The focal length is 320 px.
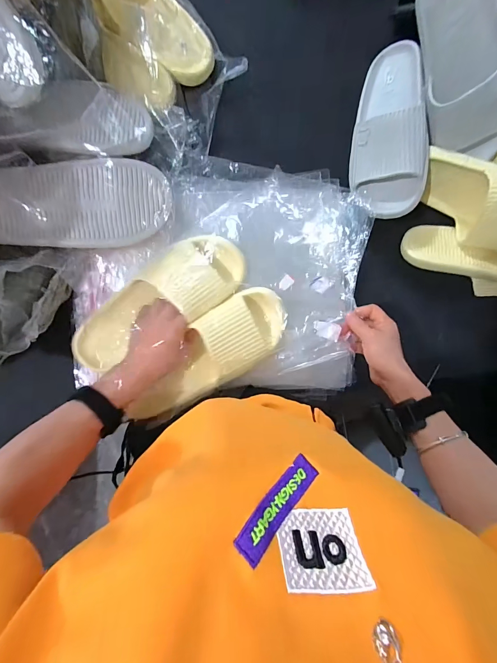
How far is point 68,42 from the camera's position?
42.8cm

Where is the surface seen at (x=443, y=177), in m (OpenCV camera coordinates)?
(0.310, -0.245, 0.511)

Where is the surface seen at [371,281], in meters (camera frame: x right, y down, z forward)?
(0.224, -0.092, 0.588)

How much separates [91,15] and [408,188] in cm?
48.2

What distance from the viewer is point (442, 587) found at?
14.7 cm

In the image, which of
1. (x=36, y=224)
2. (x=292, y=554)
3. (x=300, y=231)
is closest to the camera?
(x=292, y=554)

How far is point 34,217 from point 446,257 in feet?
1.95

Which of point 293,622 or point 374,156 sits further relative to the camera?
point 374,156

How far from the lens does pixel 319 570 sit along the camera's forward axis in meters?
0.15

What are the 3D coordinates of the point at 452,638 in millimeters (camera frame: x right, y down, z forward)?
(84, 126, 131)

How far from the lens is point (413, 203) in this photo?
487 mm

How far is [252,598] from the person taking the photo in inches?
5.51

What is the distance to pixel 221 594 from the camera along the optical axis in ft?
0.46

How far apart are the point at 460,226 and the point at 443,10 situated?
0.29m

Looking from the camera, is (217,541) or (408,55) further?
(408,55)

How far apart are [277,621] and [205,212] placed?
1.524 feet

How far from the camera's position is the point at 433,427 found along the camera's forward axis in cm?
36.9

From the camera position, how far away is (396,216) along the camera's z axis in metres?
0.50

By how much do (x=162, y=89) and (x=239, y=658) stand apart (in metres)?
0.60

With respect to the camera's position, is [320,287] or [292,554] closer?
[292,554]

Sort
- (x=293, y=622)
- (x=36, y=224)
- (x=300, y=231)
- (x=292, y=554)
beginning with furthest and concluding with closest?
1. (x=300, y=231)
2. (x=36, y=224)
3. (x=292, y=554)
4. (x=293, y=622)

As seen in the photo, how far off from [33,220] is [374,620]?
19.19 inches

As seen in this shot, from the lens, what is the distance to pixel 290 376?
0.48 metres
